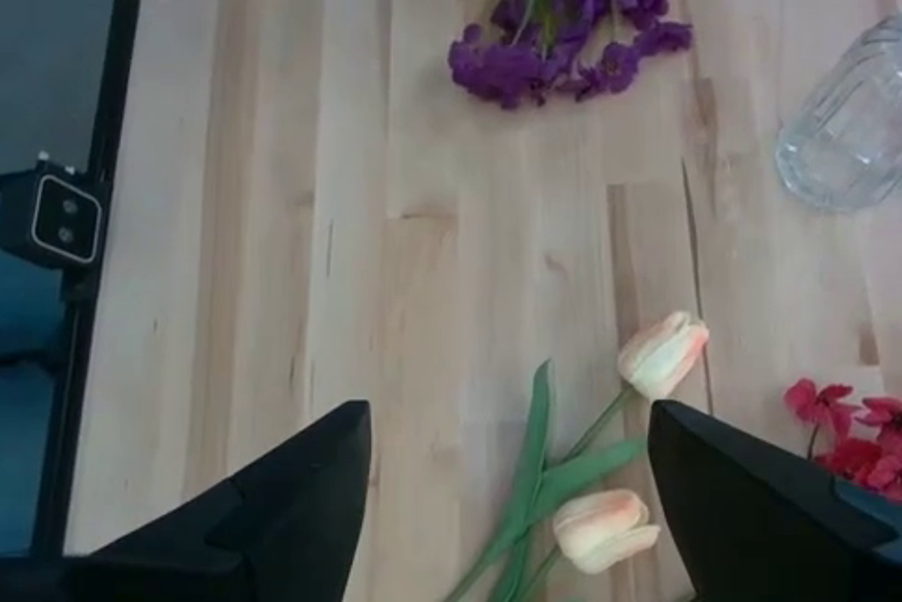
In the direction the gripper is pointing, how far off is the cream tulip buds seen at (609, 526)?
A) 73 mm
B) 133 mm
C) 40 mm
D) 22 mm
B

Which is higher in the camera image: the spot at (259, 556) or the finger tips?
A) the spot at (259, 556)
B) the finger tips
B

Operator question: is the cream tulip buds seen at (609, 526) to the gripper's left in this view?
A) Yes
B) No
B

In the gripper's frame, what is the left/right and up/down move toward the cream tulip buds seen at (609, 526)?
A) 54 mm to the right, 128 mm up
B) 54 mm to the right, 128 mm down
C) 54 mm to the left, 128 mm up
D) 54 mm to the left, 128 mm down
B

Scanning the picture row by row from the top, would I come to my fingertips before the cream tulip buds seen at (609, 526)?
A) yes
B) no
A

